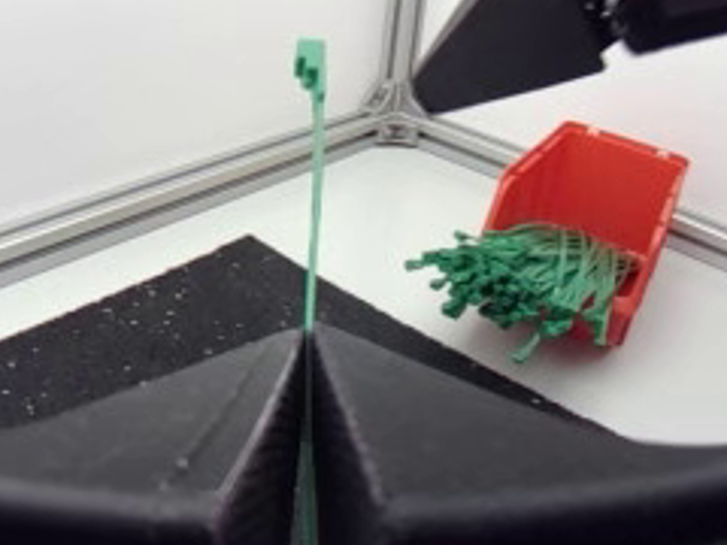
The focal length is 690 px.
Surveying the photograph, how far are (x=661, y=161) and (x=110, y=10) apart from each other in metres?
0.56

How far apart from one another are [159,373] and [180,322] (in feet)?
0.20

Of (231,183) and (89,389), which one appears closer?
(89,389)

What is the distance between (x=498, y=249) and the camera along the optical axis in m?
0.50

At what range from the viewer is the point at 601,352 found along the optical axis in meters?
0.57

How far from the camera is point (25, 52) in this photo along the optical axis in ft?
1.68

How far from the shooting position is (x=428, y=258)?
0.51 meters

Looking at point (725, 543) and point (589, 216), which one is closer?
point (725, 543)

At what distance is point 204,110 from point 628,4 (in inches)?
24.70

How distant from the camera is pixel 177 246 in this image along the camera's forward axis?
63.9 cm

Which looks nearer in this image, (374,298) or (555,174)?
(374,298)

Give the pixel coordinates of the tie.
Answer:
[316, 177]

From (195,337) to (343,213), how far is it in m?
0.28

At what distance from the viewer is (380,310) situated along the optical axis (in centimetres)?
57.0

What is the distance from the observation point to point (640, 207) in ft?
2.21

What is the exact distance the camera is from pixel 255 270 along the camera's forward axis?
23.45 inches

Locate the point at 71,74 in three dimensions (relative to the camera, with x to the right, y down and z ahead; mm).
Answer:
(-263, -173, 559)

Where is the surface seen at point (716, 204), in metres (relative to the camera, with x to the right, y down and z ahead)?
(0.419, -0.066, 0.736)
